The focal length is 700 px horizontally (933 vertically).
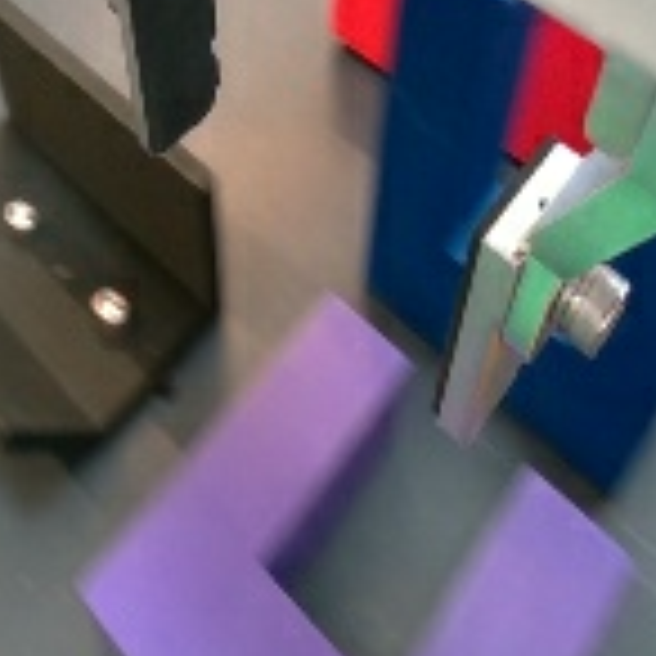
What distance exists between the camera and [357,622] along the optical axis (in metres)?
0.199

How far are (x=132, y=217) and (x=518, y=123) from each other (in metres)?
0.151

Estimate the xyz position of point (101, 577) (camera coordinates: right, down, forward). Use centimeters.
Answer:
(-5.7, 4.7, 16.9)

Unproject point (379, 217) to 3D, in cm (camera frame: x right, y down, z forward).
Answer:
(1.6, -2.7, 23.5)

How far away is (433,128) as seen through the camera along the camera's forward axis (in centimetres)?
20.3

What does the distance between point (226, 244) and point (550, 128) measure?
0.127 m

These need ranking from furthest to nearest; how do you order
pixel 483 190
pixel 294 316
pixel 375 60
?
pixel 375 60
pixel 294 316
pixel 483 190

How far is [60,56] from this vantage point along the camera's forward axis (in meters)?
0.237

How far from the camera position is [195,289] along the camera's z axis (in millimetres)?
242

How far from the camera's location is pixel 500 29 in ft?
0.581

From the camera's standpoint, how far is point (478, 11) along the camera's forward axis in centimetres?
17.7

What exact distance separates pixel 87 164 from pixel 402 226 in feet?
0.379

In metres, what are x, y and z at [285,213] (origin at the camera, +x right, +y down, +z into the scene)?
(-0.017, -0.033, 0.276)

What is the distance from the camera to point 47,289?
0.242m

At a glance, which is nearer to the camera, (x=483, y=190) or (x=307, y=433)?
(x=307, y=433)

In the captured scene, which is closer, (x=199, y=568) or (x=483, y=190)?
(x=199, y=568)

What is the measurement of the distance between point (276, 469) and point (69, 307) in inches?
3.84

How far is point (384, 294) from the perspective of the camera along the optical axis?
0.252 metres

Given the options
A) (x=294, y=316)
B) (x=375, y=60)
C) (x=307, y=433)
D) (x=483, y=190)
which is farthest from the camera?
(x=375, y=60)

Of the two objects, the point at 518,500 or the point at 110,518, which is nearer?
the point at 518,500

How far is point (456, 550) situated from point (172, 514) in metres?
0.086

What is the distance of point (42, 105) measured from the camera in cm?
25.6

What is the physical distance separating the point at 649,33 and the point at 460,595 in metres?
0.131
